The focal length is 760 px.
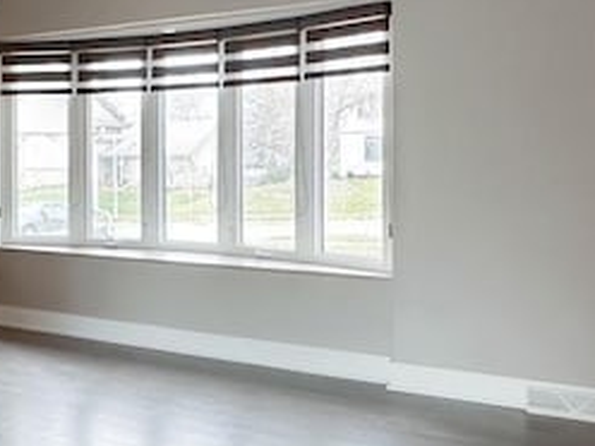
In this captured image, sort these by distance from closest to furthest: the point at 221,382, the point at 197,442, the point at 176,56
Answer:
the point at 197,442 → the point at 221,382 → the point at 176,56

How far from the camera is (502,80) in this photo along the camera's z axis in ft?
14.0

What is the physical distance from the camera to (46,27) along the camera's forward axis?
5.35 meters

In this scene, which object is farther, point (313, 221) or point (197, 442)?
point (313, 221)

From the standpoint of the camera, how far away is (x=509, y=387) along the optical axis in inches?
171

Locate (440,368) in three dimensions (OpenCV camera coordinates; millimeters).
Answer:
(756, 803, 4492)

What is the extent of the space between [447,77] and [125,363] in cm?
259

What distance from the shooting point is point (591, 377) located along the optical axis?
13.8ft

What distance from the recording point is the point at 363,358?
471cm

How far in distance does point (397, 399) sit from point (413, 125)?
4.99 ft

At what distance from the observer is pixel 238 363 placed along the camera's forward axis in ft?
16.3

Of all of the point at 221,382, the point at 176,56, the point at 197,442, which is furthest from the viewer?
the point at 176,56

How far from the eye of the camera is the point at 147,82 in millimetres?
5437

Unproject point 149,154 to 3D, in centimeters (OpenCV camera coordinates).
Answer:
(-110, -51, 554)

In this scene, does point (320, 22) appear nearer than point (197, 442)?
No

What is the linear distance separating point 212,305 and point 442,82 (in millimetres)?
2010

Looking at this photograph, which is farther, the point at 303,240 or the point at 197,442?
the point at 303,240

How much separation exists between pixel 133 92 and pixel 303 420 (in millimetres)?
2821

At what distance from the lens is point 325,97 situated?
16.6ft

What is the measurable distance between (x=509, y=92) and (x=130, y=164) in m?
2.74

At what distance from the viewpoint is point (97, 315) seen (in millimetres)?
5413

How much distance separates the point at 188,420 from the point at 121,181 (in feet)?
7.96

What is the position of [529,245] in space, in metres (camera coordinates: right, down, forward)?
(1.17, 0.11, 4.28)
